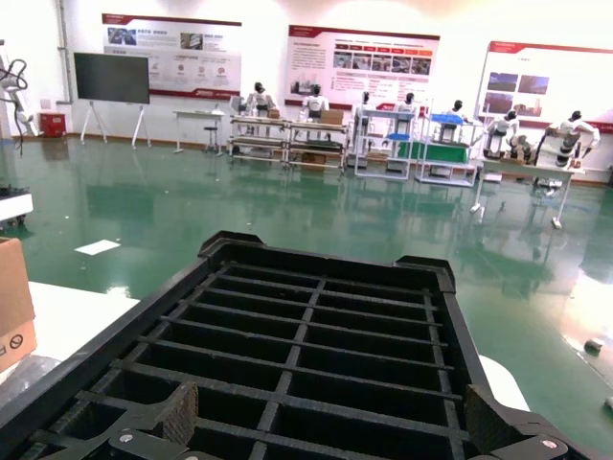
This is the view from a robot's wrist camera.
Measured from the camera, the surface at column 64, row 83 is 271 in away.
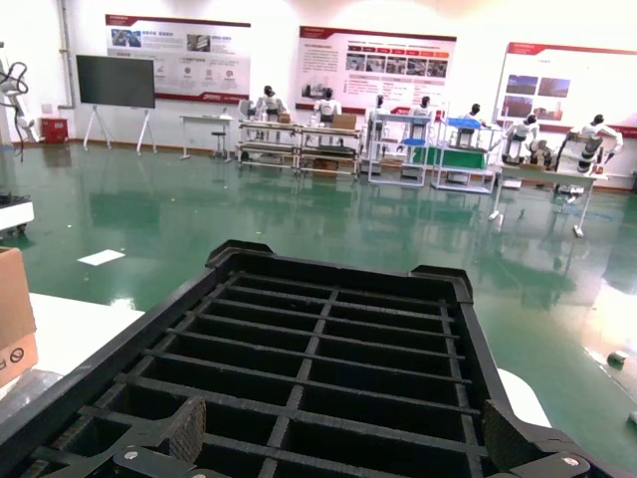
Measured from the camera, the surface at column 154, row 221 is 142 in away.
